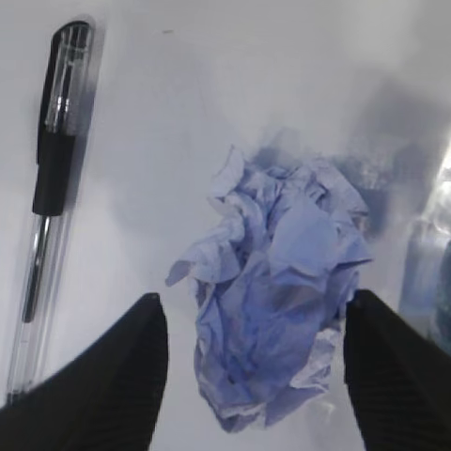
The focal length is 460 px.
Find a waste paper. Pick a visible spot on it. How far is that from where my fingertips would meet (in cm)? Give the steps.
Where the fingertips would meet: pixel (252, 304), depth ≈ 12.1 cm
Waste paper: pixel (278, 282), depth ≈ 12.4 cm
Ahead = object depth - fingertip depth = 12.4 - 12.1 = 0.3 cm
Right of the fingertips ≈ 0.7 cm
Down from the fingertips ≈ -0.5 cm
Total distance = sqrt(ahead^2 + right^2 + down^2) = sqrt(0.3^2 + 0.7^2 + (-0.5)^2) = 0.9 cm
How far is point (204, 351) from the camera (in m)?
0.13
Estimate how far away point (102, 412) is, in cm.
7.2
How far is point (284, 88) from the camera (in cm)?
16.4
